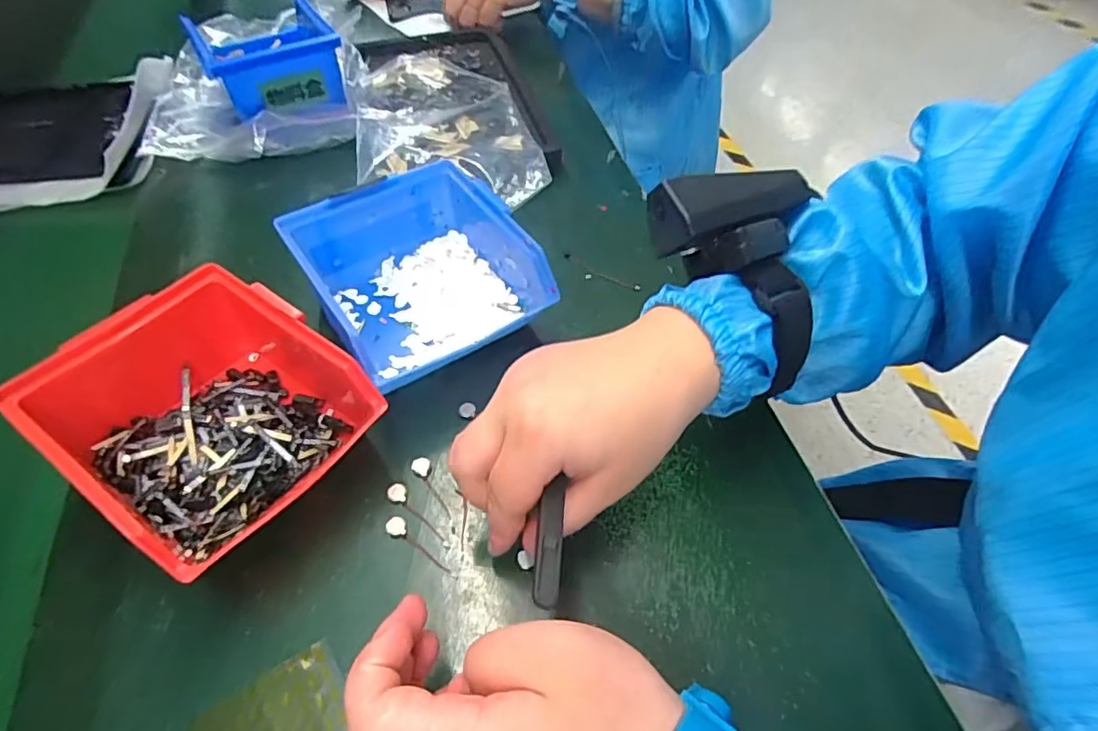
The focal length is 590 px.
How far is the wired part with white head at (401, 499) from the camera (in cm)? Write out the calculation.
Opposite edges: (388, 486), (449, 546)
Real size ≈ 4.4 cm
Size in pixels = √((449 − 388)² + (546 − 486)²) = 86 px
Depth = focal length × real size ÷ size in pixels = 590 × 4.4 ÷ 86 = 30.2 cm
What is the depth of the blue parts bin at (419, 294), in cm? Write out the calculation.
Opposite edges: (324, 314), (511, 215)
Real size ≈ 13.4 cm
Size in pixels = √((511 − 324)² + (314 − 215)²) = 212 px
Depth = focal length × real size ÷ size in pixels = 590 × 13.4 ÷ 212 = 37.3 cm
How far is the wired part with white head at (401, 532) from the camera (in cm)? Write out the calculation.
Opposite edges: (393, 516), (455, 577)
Real size ≈ 4.4 cm
Size in pixels = √((455 − 393)² + (577 − 516)²) = 87 px
Depth = focal length × real size ÷ size in pixels = 590 × 4.4 ÷ 87 = 29.8 cm
